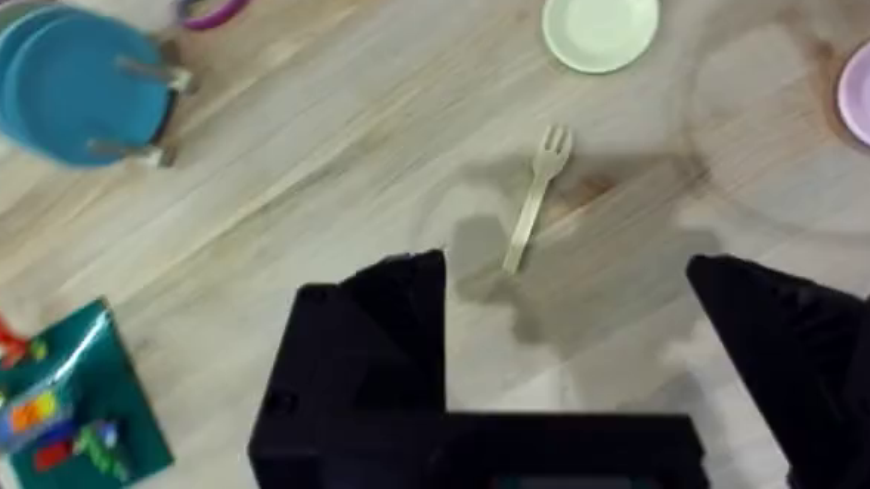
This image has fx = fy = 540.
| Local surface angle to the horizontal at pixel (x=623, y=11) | 4° |
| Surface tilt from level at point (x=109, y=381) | 1° |
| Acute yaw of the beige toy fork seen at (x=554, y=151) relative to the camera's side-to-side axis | 66° |
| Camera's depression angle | 76° |
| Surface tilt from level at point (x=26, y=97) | 77° |
